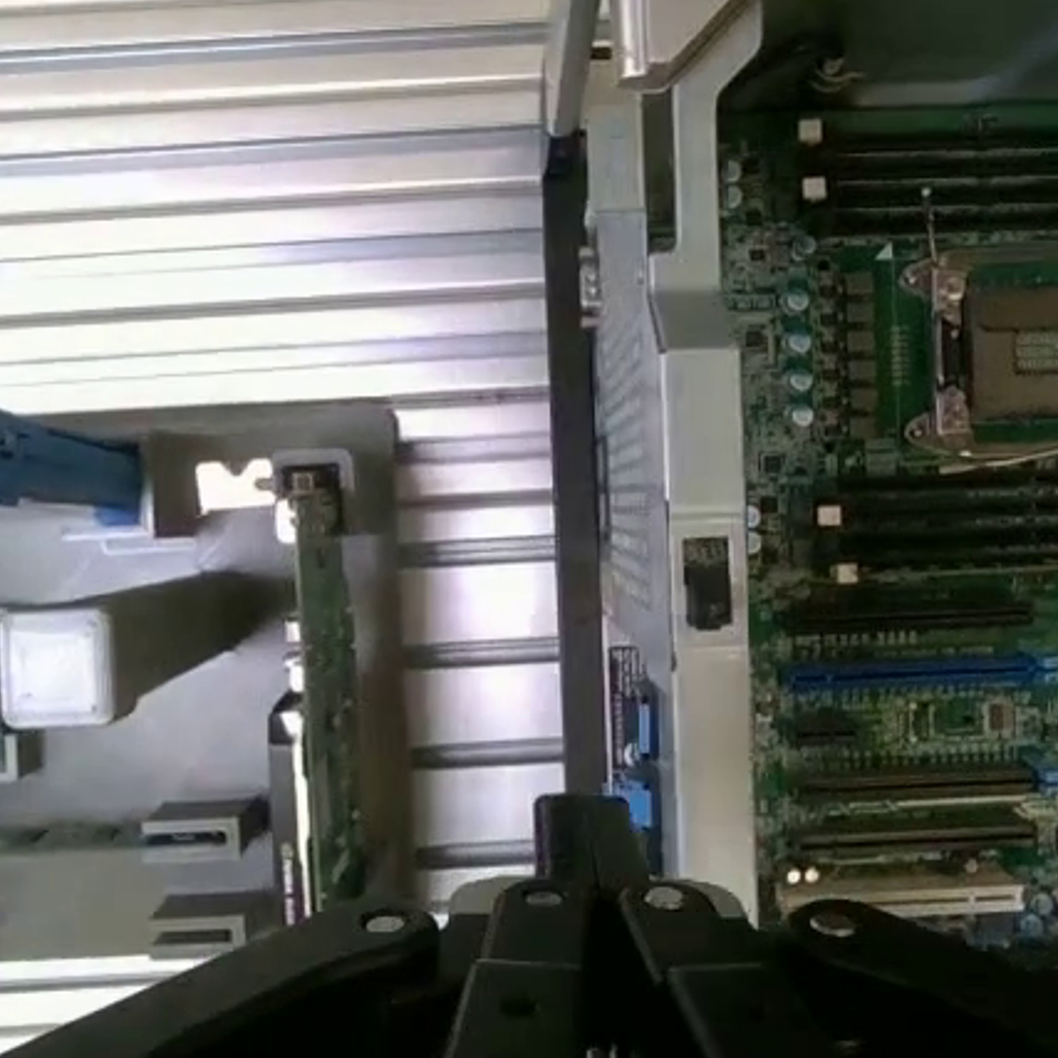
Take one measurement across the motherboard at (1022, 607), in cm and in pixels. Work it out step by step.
Actual span ≈ 30.5 cm
Endpoints: (1010, 108), (1030, 940)
Apparent span = √((1030 − 1010)² + (940 − 108)²) = 832 px
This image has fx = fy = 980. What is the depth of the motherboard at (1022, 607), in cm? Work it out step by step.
Distance = focal length × actual span ÷ apparent span = 980 × 30.5 ÷ 832 = 35.9 cm
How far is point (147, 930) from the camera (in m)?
0.368
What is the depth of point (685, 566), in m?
0.207
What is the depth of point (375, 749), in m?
0.374
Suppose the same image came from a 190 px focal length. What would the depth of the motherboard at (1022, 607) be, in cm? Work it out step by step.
Distance = focal length × actual span ÷ apparent span = 190 × 30.5 ÷ 832 = 7.0 cm
